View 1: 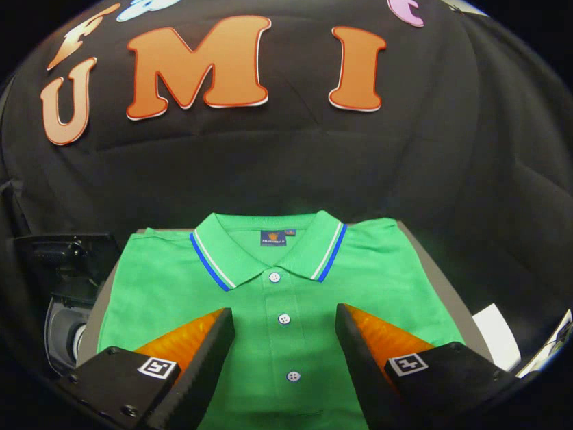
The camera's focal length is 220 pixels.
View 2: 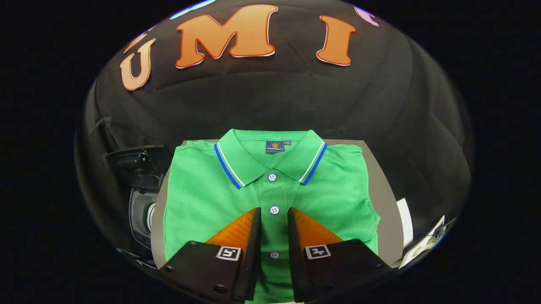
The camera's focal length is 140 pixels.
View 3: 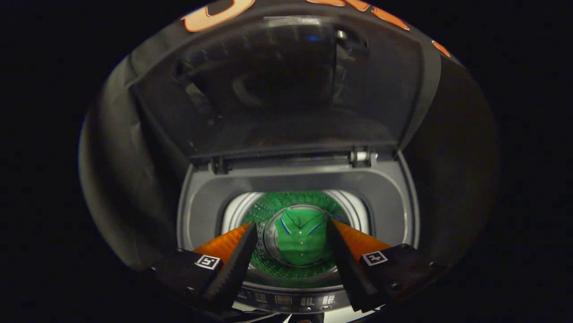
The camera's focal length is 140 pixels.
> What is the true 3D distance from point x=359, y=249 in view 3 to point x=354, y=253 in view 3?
~0.7 centimeters
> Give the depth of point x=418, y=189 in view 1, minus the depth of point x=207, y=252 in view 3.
62.0 centimeters
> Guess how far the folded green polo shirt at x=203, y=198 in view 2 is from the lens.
~15.6 centimeters
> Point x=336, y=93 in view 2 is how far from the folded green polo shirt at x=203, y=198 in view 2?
~64.0 centimeters
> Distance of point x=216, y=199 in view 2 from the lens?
~15.7 centimeters
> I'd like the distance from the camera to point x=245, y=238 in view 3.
~10.7 centimeters
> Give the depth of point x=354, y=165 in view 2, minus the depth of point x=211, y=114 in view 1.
-28.8 centimeters
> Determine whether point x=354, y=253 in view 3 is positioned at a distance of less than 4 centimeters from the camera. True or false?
False
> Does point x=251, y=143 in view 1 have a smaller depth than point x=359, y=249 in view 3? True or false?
False
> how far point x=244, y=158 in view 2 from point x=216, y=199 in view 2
~7.7 centimeters
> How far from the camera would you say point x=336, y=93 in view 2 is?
~50.9 centimeters
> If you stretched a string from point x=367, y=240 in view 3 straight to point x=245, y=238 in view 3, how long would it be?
~10.5 centimeters
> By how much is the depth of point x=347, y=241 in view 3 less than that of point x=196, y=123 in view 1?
38.9 centimeters
